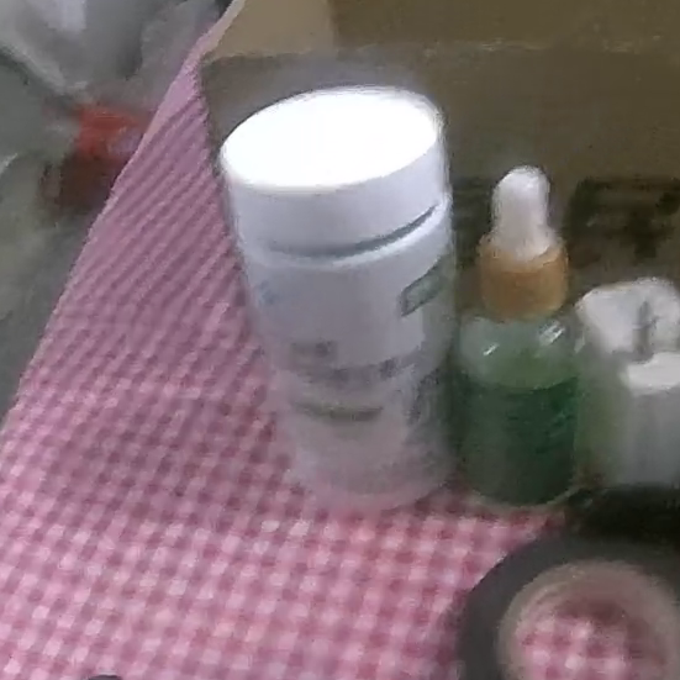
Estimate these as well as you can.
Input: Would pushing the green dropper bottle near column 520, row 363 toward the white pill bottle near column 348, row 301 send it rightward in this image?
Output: No.
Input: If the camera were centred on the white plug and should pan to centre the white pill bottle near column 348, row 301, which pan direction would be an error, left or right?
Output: Right.
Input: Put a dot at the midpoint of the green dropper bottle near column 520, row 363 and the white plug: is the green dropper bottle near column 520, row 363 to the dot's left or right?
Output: Left.
